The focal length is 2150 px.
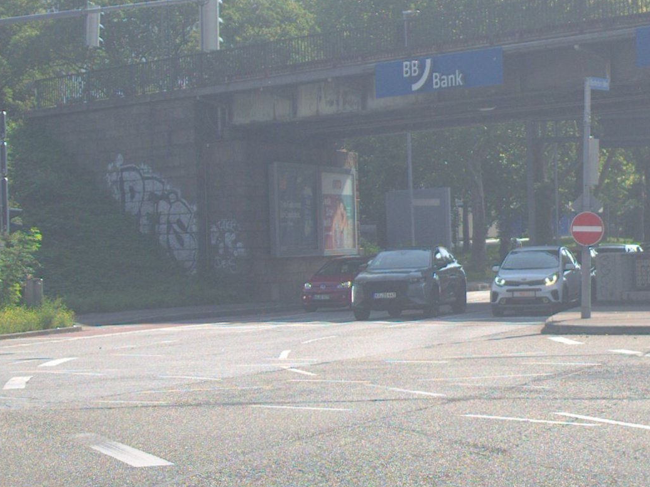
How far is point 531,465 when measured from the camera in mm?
12306

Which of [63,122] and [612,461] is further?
[63,122]

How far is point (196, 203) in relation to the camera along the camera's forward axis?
64776 mm

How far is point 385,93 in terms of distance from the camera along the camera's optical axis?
58.8 metres

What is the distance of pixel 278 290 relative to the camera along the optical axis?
62.8 meters

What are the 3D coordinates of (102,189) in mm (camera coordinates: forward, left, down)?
(67553, 6980, -1690)

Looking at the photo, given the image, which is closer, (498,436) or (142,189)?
(498,436)

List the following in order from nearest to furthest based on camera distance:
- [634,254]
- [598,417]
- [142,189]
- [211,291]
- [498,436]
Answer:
[498,436] < [598,417] < [634,254] < [211,291] < [142,189]

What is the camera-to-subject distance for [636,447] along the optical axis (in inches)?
531

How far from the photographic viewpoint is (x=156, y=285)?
63.0 meters

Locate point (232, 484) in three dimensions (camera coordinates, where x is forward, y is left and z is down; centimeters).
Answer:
(1187, 51, 132)

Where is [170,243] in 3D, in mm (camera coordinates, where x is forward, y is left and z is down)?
(65680, 4706, -9)

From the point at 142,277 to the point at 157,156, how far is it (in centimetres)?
473

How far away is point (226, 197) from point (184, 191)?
1928 mm

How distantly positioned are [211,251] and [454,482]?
2064 inches

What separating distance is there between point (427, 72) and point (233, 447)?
41.7 meters

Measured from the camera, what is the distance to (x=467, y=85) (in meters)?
54.2

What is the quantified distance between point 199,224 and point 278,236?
3.00 meters

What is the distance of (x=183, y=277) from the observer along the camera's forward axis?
63.6m

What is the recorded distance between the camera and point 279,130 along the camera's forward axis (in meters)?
66.1

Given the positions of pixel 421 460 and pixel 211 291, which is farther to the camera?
pixel 211 291

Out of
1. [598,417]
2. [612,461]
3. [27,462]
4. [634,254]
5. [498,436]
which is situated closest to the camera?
[612,461]

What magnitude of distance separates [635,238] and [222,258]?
27856mm
